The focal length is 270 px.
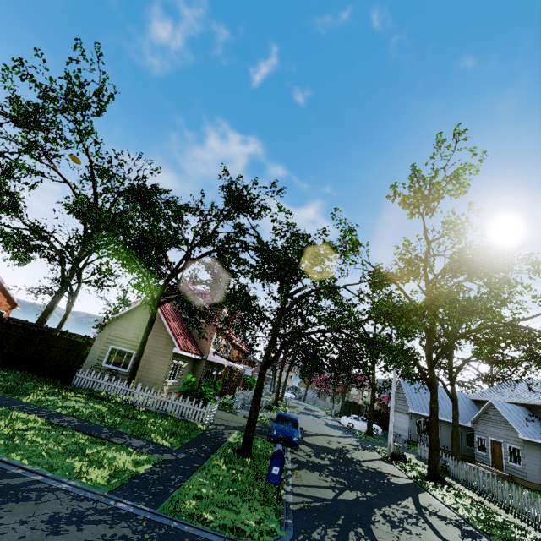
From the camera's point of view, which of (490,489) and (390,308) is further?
(490,489)

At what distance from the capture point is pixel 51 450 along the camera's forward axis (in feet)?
24.1

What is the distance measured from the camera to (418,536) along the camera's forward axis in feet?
26.2

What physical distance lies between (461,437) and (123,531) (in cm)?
3470

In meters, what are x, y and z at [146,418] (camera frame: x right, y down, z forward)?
(-5.60, 6.71, 12.23)

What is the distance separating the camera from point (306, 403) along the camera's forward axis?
58.7m

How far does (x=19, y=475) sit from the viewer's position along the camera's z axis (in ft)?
19.7

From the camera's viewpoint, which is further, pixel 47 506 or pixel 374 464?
pixel 374 464

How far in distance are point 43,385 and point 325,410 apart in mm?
48465

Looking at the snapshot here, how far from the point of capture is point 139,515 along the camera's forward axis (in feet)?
18.6

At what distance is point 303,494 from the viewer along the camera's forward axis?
8914 mm

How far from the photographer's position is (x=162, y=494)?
6.64 m

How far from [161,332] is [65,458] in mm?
12667

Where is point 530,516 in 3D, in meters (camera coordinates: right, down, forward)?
(11.75, 11.14, 12.23)

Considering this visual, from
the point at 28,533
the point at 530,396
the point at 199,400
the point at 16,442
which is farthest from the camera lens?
the point at 530,396

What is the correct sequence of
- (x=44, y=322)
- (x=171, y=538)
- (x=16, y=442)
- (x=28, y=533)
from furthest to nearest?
(x=44, y=322) > (x=16, y=442) > (x=171, y=538) > (x=28, y=533)

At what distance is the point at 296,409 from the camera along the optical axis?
3869cm

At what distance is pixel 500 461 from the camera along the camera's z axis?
2278cm

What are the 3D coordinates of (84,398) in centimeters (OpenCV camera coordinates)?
(-904, 624, 1318)

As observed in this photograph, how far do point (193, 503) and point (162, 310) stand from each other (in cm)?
1507

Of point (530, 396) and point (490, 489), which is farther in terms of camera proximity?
point (530, 396)

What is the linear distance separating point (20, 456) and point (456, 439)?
27080 mm

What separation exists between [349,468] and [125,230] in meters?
16.0
